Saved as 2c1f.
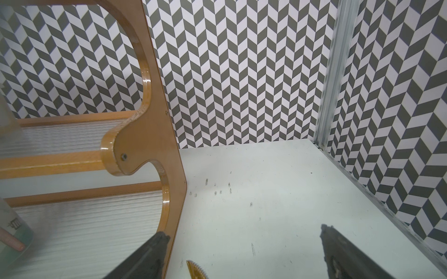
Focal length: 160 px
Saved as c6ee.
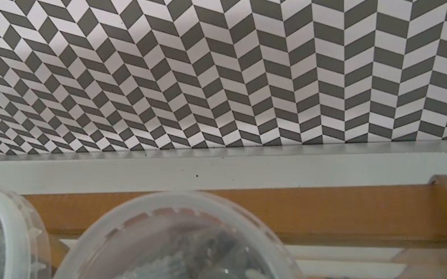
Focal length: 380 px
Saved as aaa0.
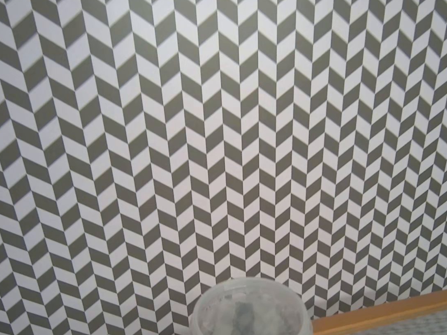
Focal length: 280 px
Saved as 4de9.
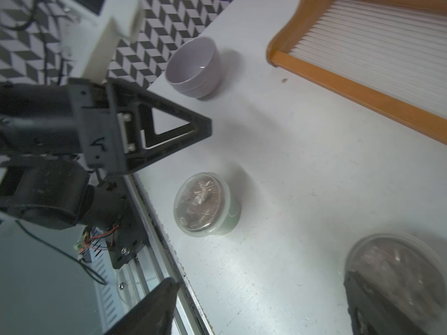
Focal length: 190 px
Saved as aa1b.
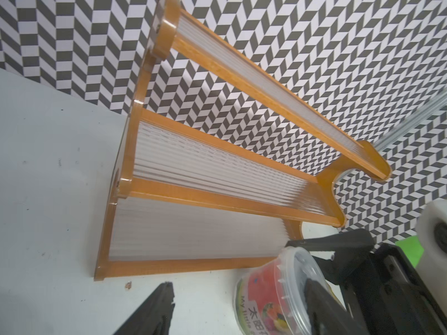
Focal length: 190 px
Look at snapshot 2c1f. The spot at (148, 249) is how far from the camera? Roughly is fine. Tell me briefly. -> 8 cm, roughly.
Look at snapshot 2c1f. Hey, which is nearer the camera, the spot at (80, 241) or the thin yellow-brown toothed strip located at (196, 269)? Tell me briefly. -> The thin yellow-brown toothed strip located at (196, 269), it seems.
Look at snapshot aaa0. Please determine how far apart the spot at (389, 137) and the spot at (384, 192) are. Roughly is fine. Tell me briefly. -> About 8 cm apart.
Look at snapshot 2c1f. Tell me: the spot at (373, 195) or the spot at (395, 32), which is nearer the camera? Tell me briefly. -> The spot at (395, 32) is closer.
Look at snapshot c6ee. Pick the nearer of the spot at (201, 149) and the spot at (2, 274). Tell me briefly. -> The spot at (2, 274) is nearer.
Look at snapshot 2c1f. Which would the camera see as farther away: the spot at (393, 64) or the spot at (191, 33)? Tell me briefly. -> The spot at (191, 33) is more distant.
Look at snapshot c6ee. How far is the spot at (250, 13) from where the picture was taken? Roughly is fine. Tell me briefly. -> Close to 34 cm.
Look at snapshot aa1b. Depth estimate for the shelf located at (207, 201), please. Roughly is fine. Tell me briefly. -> It's 26 cm away.
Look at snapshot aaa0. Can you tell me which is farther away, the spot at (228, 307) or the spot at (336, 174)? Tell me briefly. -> The spot at (336, 174) is more distant.
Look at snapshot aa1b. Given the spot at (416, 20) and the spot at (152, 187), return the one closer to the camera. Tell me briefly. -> The nearer one is the spot at (152, 187).
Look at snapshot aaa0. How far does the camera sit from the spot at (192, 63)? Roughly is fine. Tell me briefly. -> Somewhere near 35 cm.
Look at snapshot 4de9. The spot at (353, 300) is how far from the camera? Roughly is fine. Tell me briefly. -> Close to 7 cm.
